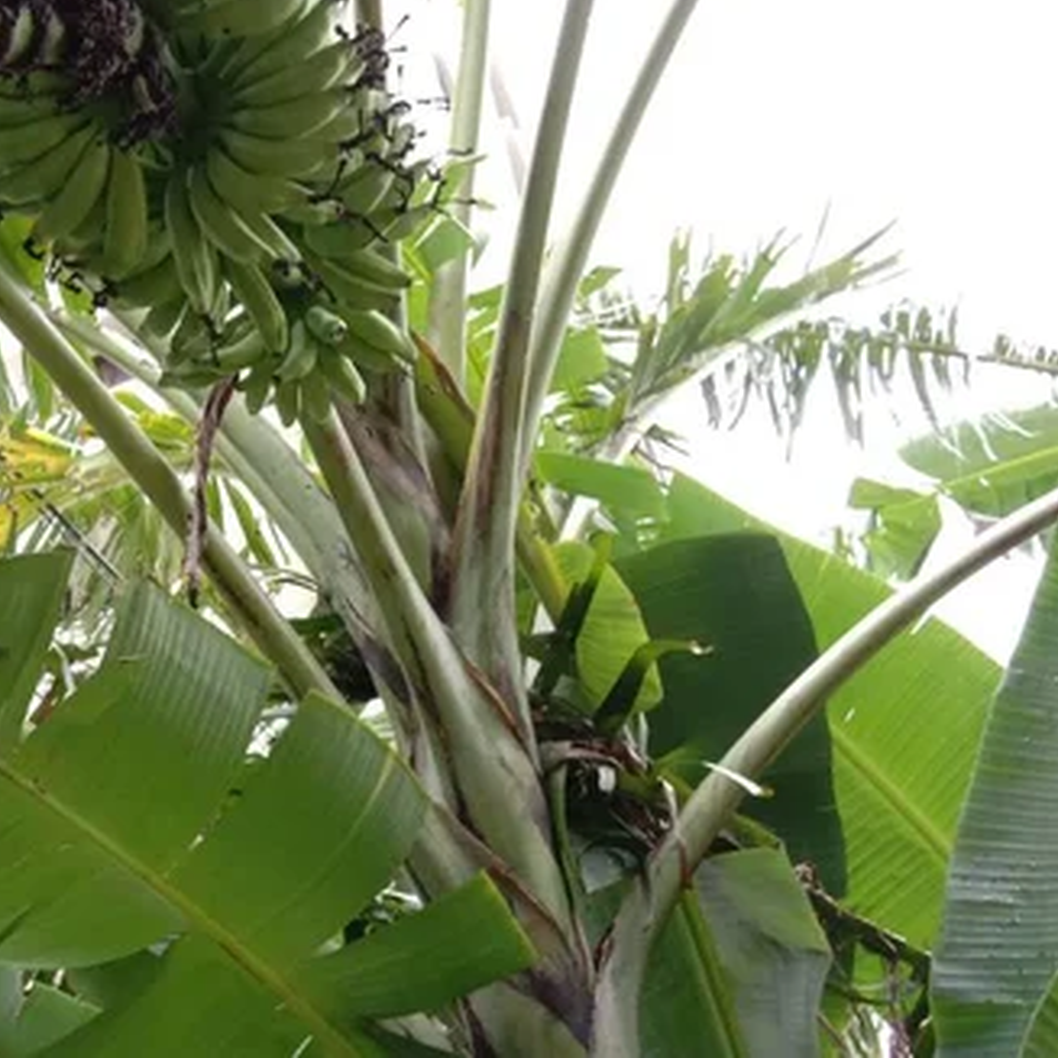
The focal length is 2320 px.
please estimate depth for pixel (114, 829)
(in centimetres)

192.1

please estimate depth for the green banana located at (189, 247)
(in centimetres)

172.0

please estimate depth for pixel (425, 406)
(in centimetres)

230.9

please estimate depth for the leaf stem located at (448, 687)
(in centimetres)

207.0

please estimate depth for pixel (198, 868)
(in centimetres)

193.0

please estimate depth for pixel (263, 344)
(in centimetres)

184.3

